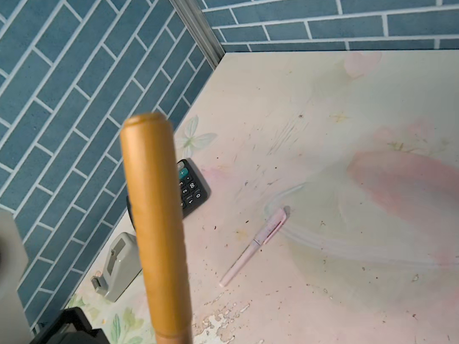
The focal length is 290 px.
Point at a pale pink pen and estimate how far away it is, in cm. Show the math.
Location: (278, 218)
Endpoints: (220, 285), (285, 209)
Span in pixels = √((285 − 220)² + (285 − 209)²) = 100 px
Physical span ≈ 14.0 cm
Depth = focal length × physical span ÷ span in pixels = 290 × 14.0 ÷ 100 = 40.6 cm
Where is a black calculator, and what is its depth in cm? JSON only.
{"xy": [193, 188], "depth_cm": 52.4}
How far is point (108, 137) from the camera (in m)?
0.618
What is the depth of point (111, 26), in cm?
54.8
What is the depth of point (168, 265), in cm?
7.5
